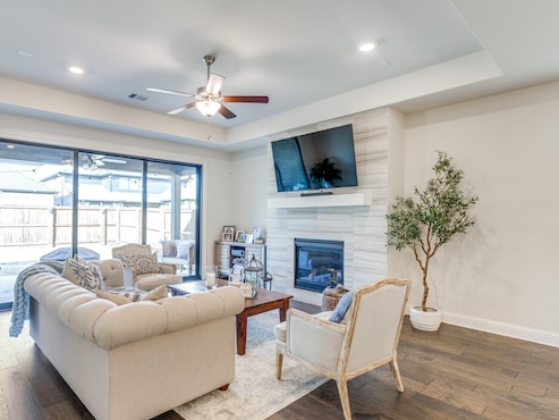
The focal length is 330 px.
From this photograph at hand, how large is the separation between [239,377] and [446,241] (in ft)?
9.42

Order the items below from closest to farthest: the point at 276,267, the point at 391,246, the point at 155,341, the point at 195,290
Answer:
1. the point at 155,341
2. the point at 195,290
3. the point at 391,246
4. the point at 276,267

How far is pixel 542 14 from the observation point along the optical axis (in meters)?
2.57

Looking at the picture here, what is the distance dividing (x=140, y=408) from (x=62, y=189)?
4403 millimetres

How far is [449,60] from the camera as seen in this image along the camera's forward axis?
12.8 feet

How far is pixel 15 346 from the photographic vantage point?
328 cm

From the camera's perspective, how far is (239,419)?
2242 millimetres

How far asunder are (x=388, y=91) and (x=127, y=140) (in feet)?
14.2

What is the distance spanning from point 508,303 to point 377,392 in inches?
94.4

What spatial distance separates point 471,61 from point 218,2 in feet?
9.15

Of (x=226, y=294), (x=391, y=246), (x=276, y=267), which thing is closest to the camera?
(x=226, y=294)

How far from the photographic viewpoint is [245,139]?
6235mm

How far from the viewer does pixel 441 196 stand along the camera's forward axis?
4.21 m

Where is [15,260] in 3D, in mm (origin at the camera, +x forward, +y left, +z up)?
(4781, 3981, -761)

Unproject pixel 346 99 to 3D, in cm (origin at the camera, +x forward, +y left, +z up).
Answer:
(484, -94, 158)

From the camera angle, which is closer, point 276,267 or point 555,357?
point 555,357

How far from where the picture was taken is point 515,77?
12.2 feet

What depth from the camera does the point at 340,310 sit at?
8.19ft

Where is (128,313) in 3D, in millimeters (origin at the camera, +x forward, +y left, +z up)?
(1908, 889, -610)

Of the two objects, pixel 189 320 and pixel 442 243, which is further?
pixel 442 243

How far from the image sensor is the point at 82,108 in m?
4.72

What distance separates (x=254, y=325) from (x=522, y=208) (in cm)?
344

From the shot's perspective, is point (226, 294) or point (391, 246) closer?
point (226, 294)
